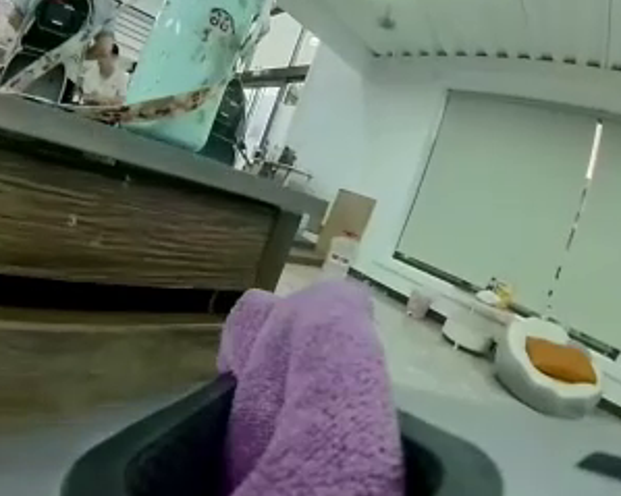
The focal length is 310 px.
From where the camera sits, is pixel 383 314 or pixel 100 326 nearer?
pixel 100 326

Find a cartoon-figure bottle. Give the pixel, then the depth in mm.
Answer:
(192, 36), 185 mm

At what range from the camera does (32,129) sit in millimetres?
74

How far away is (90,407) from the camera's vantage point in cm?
13.4

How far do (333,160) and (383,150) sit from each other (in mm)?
719

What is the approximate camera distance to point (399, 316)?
9.717ft

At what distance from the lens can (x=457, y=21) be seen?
2576 millimetres

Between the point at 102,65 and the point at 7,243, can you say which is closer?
the point at 7,243

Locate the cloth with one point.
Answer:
(312,492)

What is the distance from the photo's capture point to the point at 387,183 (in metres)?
3.786

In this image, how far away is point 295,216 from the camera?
186 millimetres

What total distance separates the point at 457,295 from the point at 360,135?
2.317m

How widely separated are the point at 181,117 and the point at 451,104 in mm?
4059

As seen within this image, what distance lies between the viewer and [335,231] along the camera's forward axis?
4.000 meters

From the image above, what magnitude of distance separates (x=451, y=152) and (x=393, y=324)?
214.2cm

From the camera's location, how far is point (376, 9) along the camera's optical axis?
110.22 inches

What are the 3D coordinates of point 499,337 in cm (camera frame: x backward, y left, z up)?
(-265.4, -171.5, -81.6)

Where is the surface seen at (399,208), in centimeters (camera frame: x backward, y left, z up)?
(-367.5, -106.0, 45.8)

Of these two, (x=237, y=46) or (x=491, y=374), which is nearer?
(x=237, y=46)
